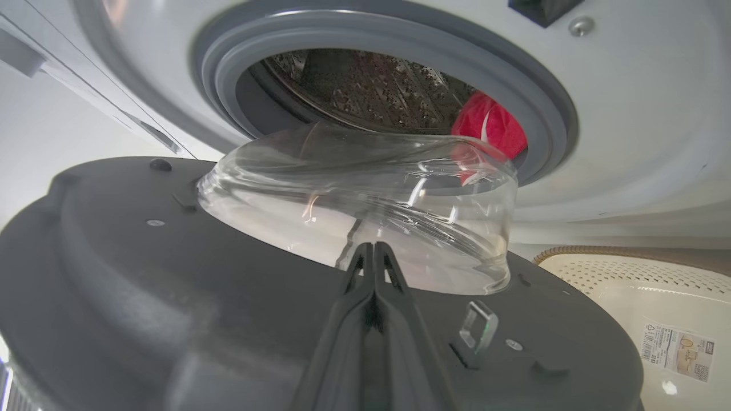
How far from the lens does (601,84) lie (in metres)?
0.135

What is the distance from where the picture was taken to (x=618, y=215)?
30.1 centimetres

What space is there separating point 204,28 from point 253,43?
32mm

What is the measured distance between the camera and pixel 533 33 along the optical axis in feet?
0.389

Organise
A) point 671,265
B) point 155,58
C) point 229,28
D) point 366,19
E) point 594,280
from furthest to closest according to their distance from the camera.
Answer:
1. point 594,280
2. point 671,265
3. point 155,58
4. point 229,28
5. point 366,19

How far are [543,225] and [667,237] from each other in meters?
0.149

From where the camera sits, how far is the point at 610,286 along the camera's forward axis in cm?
40.7

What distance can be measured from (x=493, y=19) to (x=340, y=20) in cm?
7.3

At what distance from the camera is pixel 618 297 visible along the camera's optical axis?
1.345 ft

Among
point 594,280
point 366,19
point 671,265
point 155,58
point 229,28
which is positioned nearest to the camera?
point 366,19

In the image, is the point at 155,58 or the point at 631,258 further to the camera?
the point at 631,258

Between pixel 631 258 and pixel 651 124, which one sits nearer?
pixel 651 124

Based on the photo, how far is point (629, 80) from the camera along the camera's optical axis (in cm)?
12.8

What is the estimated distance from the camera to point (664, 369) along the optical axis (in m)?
0.360

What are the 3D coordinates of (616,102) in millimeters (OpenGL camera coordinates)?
(137, 56, -144)

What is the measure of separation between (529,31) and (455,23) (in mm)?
32

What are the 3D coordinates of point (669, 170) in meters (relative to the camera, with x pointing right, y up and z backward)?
(0.226, 0.025, -0.193)

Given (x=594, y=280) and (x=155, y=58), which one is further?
(x=594, y=280)

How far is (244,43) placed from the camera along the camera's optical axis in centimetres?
17.8

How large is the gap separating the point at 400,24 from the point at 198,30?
0.135 m

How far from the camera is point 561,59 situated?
0.127m

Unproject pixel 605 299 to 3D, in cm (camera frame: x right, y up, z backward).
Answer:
(37.1, -14.5, -41.1)

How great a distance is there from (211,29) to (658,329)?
642 mm
